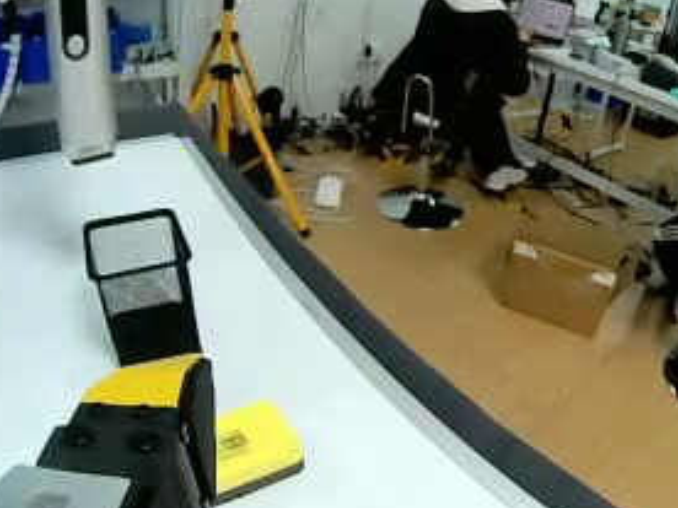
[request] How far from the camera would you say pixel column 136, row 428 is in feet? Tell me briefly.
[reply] It's roughly 0.3 feet from the lens.
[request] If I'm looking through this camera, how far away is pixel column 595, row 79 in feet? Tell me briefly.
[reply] It's 5.4 feet away.
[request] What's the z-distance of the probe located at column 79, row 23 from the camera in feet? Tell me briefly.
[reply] Roughly 1.0 feet.
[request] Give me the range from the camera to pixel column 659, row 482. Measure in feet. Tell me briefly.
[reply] Roughly 3.5 feet from the viewpoint.
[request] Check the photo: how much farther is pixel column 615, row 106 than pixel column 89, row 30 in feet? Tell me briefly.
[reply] Pixel column 615, row 106 sits 9.6 feet further back.
